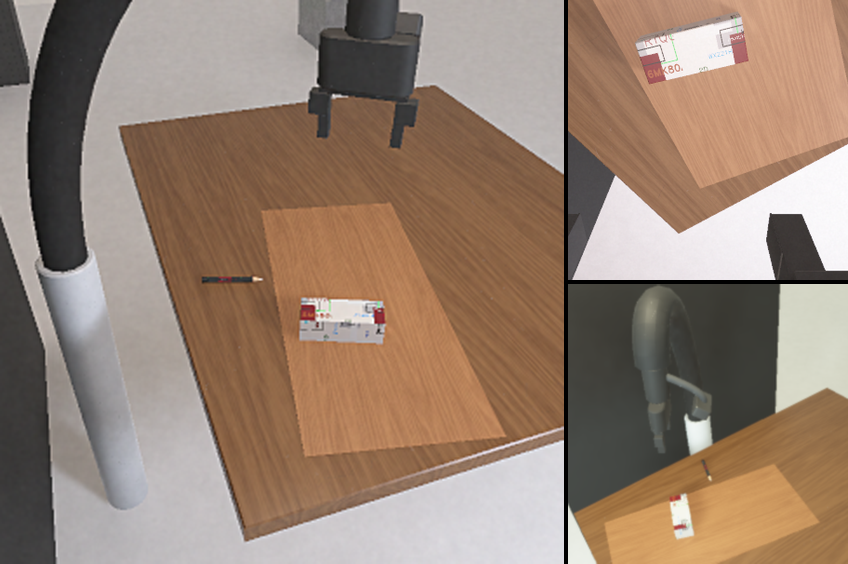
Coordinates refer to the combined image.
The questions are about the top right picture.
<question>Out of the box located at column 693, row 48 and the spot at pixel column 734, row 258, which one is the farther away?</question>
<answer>The spot at pixel column 734, row 258 is farther.</answer>
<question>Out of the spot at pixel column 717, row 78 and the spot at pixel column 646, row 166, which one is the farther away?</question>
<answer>The spot at pixel column 646, row 166 is farther.</answer>
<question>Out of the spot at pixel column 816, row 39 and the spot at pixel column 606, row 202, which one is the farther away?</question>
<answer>The spot at pixel column 606, row 202 is farther.</answer>
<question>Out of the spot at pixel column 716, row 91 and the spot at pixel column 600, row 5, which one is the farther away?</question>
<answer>The spot at pixel column 716, row 91 is farther.</answer>
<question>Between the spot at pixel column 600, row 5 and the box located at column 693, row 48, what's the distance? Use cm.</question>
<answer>The distance is about 11.6 cm.</answer>
